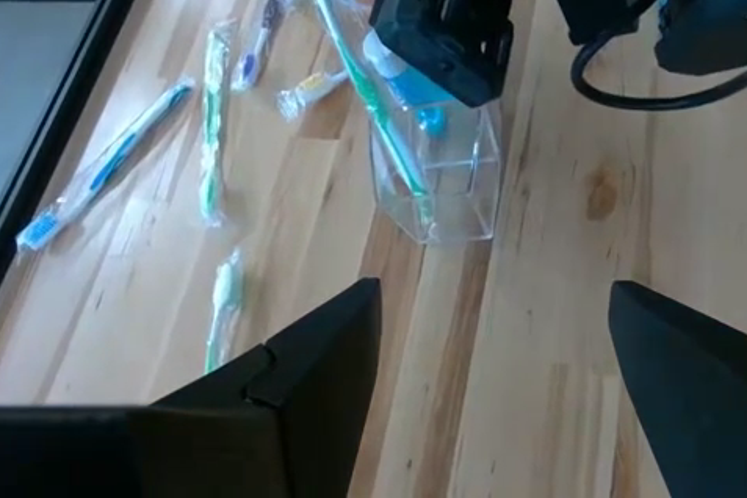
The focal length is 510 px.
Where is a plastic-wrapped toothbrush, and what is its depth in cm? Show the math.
Pixel: (93, 177)
Edge pixels: (26, 248), (191, 79)
Size in pixels = sqrt((191 - 26)^2 + (248 - 79)^2) = 236 px
Physical size ≈ 19.3 cm
Depth = focal length * physical size / size in pixels = 510 * 19.3 / 236 = 41.7 cm
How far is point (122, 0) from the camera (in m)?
0.499
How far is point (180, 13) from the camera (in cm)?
48.2
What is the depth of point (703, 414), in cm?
7.1
